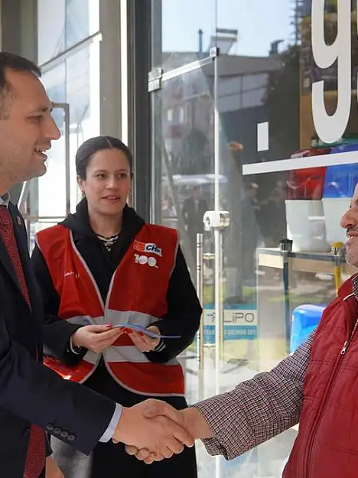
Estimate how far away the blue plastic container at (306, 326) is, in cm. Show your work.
Endpoints: (311, 304), (292, 352)
Physical span ≈ 21.0 cm
Span in pixels = √((311 − 292)² + (352 − 304)²) = 52 px
Focal length ≈ 880 px
Depth = focal length × physical span ÷ span in pixels = 880 × 21.0 ÷ 52 = 355.4 cm
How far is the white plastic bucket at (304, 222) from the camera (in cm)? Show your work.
Endpoints: (307, 199), (307, 252)
Physical span ≈ 21.0 cm
Span in pixels = 252 − 199 = 53 px
Depth = focal length × physical span ÷ span in pixels = 880 × 21.0 ÷ 53 = 348.7 cm
